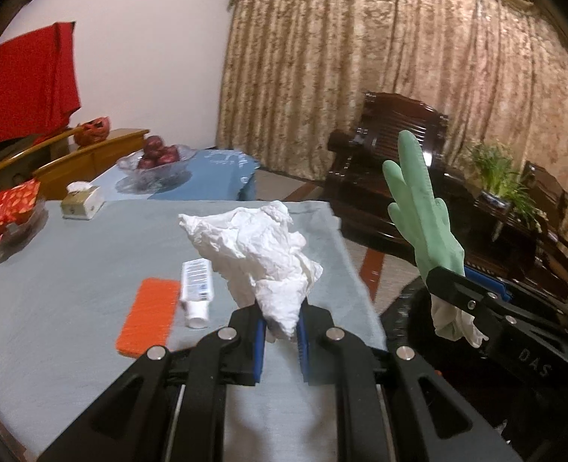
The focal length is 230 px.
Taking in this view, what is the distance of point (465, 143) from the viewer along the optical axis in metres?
1.326

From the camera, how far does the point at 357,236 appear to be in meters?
1.432

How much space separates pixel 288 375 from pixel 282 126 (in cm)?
224.7

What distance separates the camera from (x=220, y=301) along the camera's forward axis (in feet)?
1.020

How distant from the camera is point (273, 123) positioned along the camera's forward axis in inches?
84.24

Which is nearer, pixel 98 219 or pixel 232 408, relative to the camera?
pixel 232 408

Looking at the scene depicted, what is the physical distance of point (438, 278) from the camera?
0.387ft

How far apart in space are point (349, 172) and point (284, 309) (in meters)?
1.388

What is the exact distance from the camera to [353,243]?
139.2cm

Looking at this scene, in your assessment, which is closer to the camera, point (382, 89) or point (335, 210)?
point (335, 210)

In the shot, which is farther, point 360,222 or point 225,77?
point 225,77

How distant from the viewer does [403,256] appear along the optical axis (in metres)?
1.302

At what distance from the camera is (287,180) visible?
216.9cm

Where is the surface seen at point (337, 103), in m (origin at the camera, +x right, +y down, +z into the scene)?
(0.489, -1.164, 1.835)

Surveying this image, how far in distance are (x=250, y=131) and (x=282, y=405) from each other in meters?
2.442

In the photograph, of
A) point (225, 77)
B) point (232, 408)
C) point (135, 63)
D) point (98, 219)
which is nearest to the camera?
point (232, 408)

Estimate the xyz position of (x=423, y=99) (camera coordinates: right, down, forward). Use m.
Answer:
(1.159, -1.090, 1.416)

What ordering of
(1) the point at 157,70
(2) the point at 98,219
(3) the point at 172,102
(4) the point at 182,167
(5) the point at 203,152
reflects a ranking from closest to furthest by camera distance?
(2) the point at 98,219 < (4) the point at 182,167 < (5) the point at 203,152 < (1) the point at 157,70 < (3) the point at 172,102

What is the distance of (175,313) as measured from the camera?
27.9 centimetres

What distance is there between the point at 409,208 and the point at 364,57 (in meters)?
2.069

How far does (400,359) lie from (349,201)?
4.359 ft

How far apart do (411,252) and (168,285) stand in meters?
1.360

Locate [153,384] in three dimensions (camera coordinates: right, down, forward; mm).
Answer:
(-38, 45, 48)
